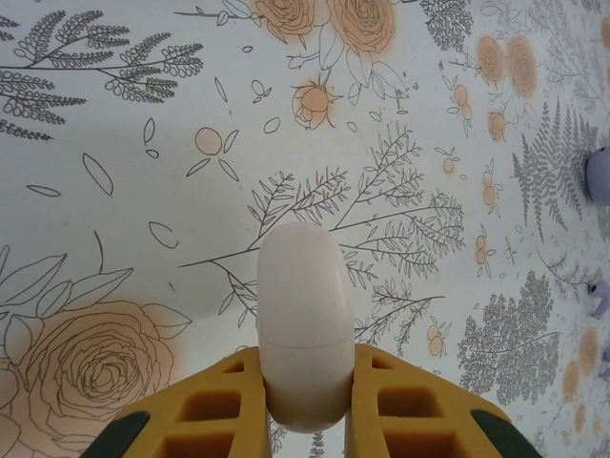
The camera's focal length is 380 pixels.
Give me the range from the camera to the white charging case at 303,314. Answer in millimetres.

approximately 72 mm

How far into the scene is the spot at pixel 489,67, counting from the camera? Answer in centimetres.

approximately 22.5 cm

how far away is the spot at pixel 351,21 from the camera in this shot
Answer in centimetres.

approximately 16.1 cm

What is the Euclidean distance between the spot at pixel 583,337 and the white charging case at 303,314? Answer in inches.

approximately 13.3 in

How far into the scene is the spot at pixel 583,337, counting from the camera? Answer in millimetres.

approximately 306 mm

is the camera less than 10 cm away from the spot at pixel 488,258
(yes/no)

no

